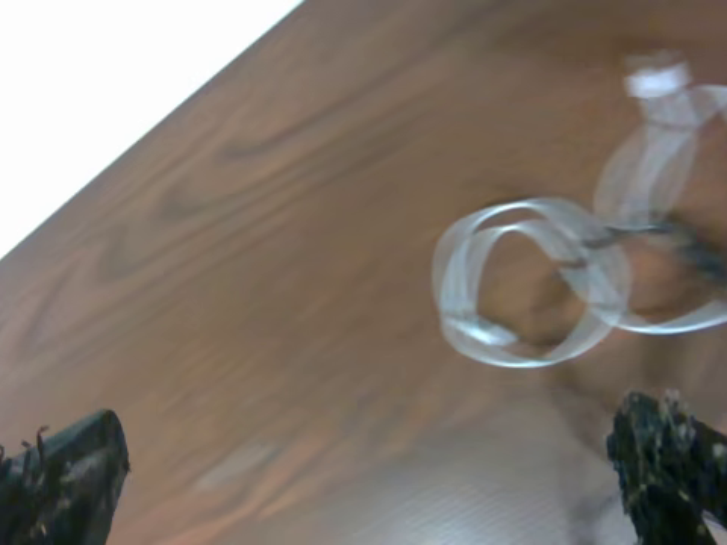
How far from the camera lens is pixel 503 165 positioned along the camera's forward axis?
1.103 ft

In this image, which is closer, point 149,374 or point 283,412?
point 283,412

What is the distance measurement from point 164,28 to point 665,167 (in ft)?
1.184

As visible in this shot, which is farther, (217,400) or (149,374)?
(149,374)

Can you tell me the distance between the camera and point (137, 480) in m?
0.424

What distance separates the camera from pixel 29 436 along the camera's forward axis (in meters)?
0.474

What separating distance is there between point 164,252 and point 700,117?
411 mm

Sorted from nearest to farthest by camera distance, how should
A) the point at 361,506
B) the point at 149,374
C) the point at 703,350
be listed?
1. the point at 703,350
2. the point at 361,506
3. the point at 149,374

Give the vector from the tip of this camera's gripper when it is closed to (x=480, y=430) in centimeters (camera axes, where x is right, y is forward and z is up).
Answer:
(8.0, 23.3, -7.1)

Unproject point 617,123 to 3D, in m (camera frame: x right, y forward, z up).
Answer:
(0.161, 0.313, 0.095)

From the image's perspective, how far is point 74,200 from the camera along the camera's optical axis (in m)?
0.479

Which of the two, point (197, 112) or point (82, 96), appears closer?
point (82, 96)

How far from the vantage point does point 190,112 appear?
0.435 meters

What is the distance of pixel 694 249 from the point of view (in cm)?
29.4

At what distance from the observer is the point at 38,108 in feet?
1.216

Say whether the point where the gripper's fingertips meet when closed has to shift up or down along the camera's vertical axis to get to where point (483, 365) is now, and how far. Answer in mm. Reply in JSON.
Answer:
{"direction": "down", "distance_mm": 28}

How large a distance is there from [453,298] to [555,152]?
118 mm

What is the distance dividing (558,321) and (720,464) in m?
0.260

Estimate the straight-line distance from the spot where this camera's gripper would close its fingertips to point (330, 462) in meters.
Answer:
0.289

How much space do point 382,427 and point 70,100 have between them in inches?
13.73

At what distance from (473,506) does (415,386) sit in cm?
8.5

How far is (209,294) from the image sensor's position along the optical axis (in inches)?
16.24

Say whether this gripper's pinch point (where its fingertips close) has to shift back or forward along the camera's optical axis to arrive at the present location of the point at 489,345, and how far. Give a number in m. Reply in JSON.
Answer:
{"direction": "forward", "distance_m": 0.235}

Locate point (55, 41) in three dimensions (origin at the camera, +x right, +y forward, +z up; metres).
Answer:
(-0.213, 0.331, 0.160)

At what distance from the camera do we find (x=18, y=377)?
486 millimetres

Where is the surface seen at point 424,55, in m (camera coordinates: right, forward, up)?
(0.045, 0.362, 0.160)

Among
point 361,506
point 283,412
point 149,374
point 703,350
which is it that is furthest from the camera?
point 149,374
